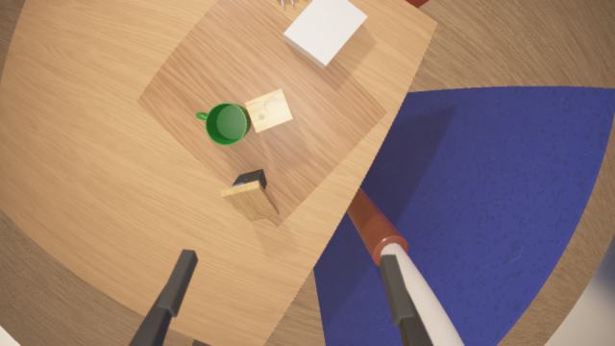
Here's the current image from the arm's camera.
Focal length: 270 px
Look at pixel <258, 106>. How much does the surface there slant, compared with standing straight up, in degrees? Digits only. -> 90
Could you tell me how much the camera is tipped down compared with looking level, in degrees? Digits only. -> 76
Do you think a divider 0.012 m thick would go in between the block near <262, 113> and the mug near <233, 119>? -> No.
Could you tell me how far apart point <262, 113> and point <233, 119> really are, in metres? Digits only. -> 0.092
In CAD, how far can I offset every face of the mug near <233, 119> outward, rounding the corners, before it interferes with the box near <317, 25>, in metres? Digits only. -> 0.151
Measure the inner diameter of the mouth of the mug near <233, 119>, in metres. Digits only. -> 0.070
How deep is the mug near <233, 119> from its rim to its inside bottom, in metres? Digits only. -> 0.064
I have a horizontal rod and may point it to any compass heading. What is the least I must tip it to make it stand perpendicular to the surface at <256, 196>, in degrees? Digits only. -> 39
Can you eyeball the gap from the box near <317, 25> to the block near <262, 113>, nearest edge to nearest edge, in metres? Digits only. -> 0.082
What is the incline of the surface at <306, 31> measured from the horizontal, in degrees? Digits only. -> 0
